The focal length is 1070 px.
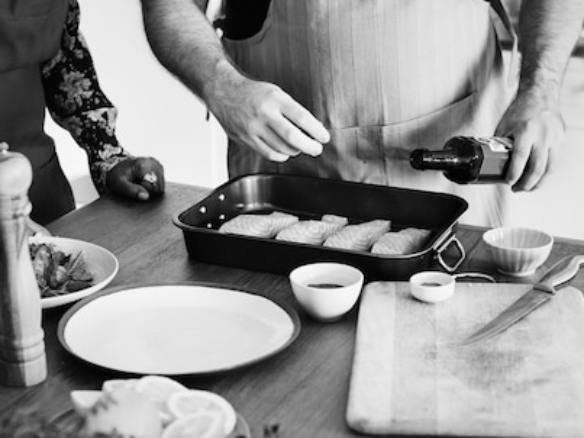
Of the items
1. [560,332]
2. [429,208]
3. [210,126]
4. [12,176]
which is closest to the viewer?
[12,176]

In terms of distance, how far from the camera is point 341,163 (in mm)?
2230

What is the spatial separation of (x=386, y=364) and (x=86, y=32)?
3.33m

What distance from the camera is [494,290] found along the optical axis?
1.74 meters

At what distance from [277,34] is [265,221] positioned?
0.45 meters

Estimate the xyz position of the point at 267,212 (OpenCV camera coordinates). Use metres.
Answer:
(-0.05, -0.01, 2.12)

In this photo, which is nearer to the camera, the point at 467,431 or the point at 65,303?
the point at 467,431

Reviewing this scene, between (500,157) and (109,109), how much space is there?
40.5 inches

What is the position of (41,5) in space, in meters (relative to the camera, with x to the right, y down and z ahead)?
(-0.59, -0.51, 2.53)

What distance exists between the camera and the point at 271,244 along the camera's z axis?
1.84 m

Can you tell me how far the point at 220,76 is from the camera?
208cm

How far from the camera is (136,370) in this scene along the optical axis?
59.0 inches

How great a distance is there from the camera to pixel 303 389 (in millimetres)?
1484

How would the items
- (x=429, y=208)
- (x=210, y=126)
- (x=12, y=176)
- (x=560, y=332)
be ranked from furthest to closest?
1. (x=210, y=126)
2. (x=429, y=208)
3. (x=560, y=332)
4. (x=12, y=176)

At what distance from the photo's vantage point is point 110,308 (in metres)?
1.71

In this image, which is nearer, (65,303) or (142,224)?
(65,303)

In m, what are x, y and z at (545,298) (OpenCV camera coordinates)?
(0.40, 0.13, 1.70)

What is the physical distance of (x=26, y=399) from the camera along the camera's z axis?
57.3 inches

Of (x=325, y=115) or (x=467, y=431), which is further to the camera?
(x=325, y=115)

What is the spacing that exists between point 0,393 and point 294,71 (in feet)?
3.37

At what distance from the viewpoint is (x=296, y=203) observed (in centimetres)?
213

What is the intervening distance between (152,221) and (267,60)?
0.43 metres

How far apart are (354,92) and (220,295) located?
0.65 metres
